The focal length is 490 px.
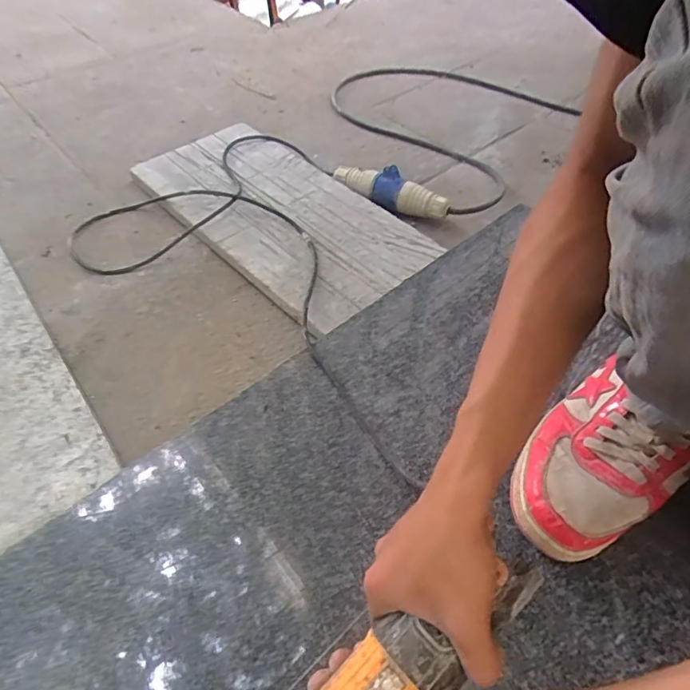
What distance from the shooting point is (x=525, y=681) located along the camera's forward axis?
0.357m

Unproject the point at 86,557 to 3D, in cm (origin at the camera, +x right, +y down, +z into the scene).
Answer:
(-21.8, 17.9, 41.1)

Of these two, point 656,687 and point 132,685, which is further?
point 132,685

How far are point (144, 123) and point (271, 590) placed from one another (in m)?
0.911

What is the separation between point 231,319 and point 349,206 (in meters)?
0.261

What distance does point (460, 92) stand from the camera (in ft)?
3.387

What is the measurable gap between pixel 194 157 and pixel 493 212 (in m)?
0.505

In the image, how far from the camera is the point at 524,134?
0.929 m

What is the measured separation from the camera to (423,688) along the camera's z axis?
0.902 feet

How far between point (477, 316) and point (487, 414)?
12.01 inches

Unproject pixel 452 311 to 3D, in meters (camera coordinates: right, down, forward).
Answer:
(0.129, -0.041, 0.583)

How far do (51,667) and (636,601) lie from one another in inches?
17.89

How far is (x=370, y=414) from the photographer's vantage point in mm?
494

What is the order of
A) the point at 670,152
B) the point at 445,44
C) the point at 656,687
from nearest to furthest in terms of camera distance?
1. the point at 670,152
2. the point at 656,687
3. the point at 445,44

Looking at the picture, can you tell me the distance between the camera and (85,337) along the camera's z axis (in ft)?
2.027

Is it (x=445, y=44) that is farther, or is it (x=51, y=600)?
(x=445, y=44)

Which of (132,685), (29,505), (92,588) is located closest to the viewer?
(132,685)

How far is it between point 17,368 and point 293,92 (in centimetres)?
78.3

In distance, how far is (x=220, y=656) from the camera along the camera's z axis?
14.48 inches

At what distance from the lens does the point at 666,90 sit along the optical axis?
14.0cm

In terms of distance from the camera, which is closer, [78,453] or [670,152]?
[670,152]

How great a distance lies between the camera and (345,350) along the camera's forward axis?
546mm

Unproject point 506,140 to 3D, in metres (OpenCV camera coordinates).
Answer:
(0.305, -0.385, 0.917)
